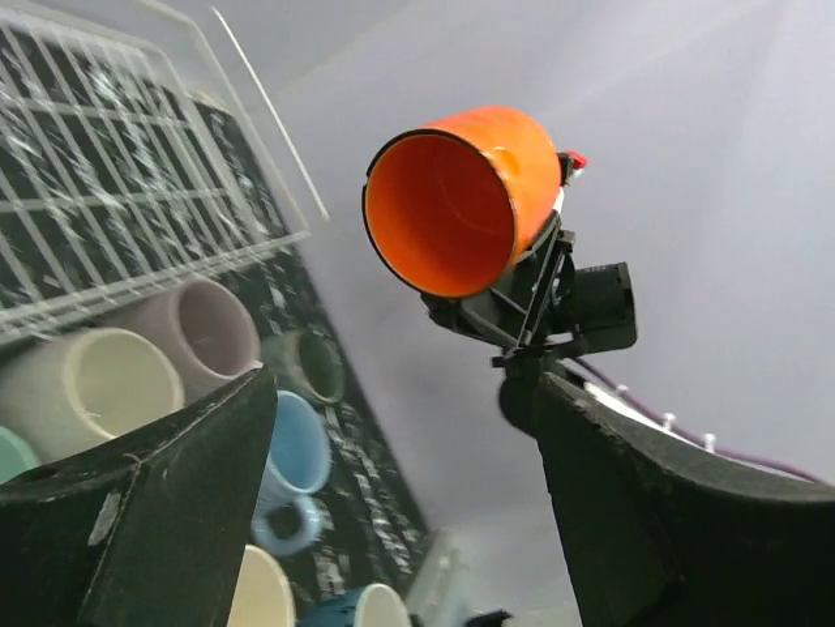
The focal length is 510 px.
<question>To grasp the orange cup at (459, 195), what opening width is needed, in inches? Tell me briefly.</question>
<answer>To fit around the orange cup at (459, 195), the fingers should spread 4.5 inches.</answer>
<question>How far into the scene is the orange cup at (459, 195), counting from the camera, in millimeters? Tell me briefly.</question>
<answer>Measured from the camera, the orange cup at (459, 195) is 297 millimeters away.</answer>
